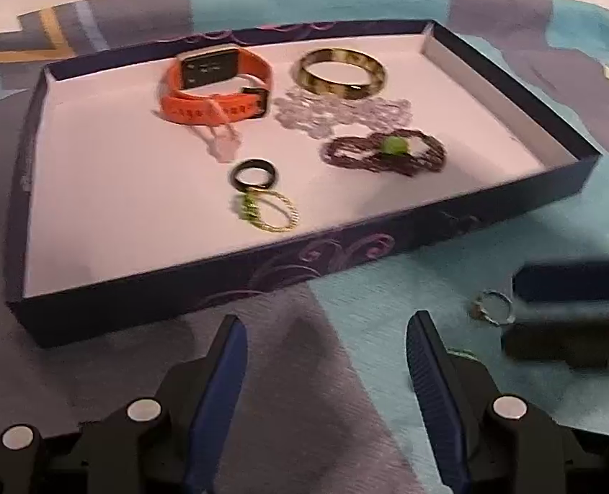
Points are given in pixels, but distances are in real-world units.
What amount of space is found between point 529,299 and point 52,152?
249 millimetres

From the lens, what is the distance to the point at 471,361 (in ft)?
0.314

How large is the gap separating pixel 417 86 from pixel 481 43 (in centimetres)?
11.4

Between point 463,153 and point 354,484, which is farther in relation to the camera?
point 463,153

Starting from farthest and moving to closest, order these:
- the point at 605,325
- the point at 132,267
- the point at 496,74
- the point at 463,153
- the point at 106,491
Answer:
1. the point at 496,74
2. the point at 463,153
3. the point at 132,267
4. the point at 605,325
5. the point at 106,491

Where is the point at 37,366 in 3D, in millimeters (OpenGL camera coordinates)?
(-102, -48, -144)

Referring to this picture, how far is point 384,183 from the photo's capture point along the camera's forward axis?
0.223 m

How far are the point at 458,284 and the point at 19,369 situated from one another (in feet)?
0.612

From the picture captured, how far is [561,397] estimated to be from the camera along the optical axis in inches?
5.92

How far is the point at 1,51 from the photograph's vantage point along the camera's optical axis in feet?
0.867

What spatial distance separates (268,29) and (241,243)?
17.0 centimetres

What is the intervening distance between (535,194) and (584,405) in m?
0.110

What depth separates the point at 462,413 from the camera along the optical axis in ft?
0.260

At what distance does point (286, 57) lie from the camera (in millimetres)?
291

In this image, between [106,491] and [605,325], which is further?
[605,325]

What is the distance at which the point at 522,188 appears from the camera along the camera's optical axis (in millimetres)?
195

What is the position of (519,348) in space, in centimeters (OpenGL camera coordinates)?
(7.1, -3.5, -13.2)

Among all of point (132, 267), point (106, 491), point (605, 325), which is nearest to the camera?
point (106, 491)

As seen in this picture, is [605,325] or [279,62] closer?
[605,325]

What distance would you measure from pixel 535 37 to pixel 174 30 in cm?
41.4

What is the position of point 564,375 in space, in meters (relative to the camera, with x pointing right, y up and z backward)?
(0.107, -0.056, -0.157)

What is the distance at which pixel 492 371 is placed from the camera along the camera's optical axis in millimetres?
159

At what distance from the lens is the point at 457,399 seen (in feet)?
0.273
